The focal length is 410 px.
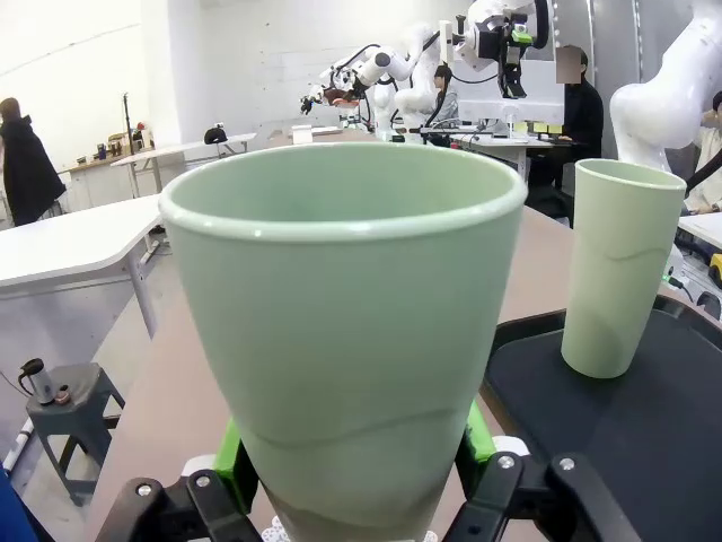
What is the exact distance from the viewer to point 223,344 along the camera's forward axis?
0.069 m

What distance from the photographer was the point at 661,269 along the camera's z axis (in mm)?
235

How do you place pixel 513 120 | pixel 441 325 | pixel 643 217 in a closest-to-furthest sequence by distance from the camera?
pixel 441 325, pixel 643 217, pixel 513 120

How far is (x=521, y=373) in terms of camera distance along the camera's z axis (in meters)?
0.302

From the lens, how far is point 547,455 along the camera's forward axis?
0.729ft

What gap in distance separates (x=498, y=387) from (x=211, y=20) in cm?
462.6

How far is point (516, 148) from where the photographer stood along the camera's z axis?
2.062 m

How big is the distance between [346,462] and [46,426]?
4.474 ft

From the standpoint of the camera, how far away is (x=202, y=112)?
12.143 feet

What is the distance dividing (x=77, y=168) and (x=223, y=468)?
447.7 centimetres

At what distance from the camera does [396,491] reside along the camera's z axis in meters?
0.090

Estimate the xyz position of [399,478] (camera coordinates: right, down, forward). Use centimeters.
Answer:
(1.0, 4.6, 8.7)

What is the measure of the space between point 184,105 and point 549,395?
12.909 ft

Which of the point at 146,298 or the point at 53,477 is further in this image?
the point at 53,477

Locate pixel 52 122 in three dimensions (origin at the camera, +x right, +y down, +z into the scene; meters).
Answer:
(-3.473, -1.786, 3.518)

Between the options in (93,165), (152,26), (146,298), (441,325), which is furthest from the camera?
(93,165)

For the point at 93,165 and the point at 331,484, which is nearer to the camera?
the point at 331,484

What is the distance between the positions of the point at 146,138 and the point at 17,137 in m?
1.410

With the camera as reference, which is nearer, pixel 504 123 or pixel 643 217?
pixel 643 217

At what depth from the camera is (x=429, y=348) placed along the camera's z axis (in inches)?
2.63

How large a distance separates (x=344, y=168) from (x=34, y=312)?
344.4 centimetres

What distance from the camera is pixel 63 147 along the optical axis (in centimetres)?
364.6

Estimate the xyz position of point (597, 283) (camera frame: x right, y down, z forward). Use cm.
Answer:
(17.2, 0.4, 25.7)
